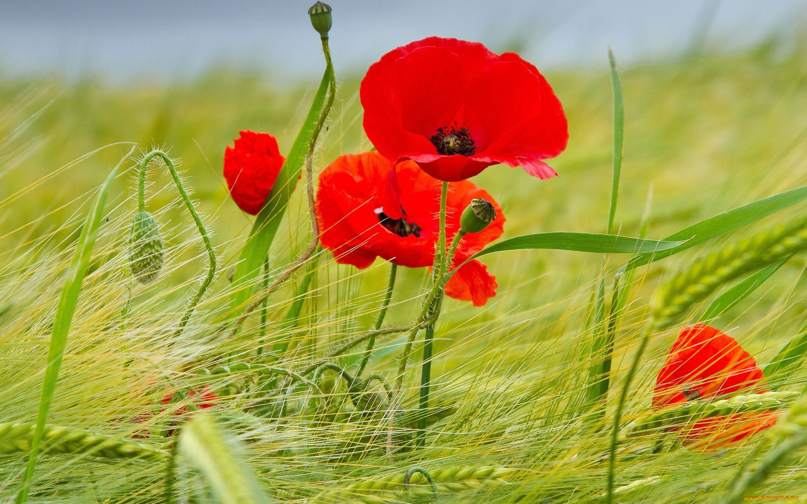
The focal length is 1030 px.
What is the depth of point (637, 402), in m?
0.419
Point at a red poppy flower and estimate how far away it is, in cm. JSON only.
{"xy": [462, 110], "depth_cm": 41.3}
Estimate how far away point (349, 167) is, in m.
0.436
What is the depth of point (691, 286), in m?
0.299
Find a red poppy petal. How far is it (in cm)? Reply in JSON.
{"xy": [706, 367], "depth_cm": 41.6}
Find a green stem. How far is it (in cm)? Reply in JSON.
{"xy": [307, 190], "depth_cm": 43.6}
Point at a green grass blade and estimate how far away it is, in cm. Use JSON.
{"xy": [277, 202], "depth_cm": 46.8}
